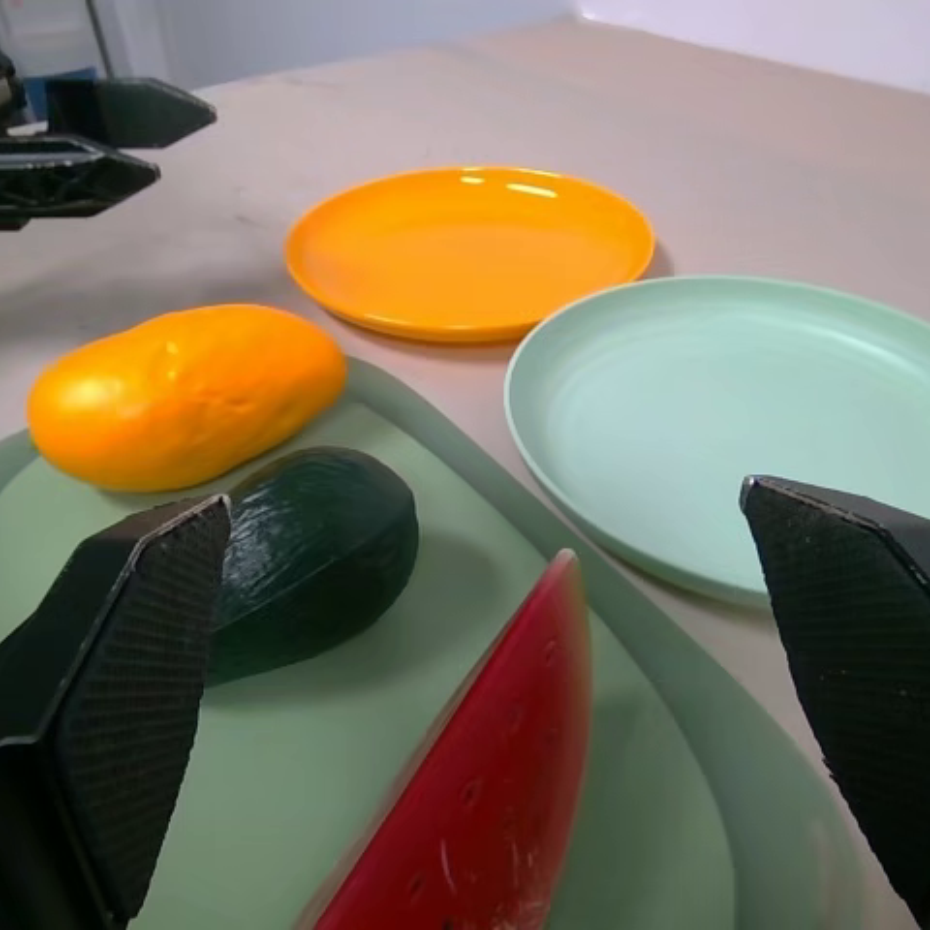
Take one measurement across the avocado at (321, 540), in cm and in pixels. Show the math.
Actual span: about 6.0 cm
Opposite edges: (305, 657), (334, 447)
Apparent span = sqrt((334 - 305)^2 + (657 - 447)^2) = 212 px
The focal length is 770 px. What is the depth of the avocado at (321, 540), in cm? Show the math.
Depth = focal length * actual span / apparent span = 770 * 6.0 / 212 = 21.8 cm
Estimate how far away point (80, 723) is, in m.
0.060
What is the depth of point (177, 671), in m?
0.080
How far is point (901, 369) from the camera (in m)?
0.310
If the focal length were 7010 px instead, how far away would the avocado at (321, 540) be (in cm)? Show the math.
Depth = focal length * actual span / apparent span = 7010 * 6.0 / 212 = 198.4 cm
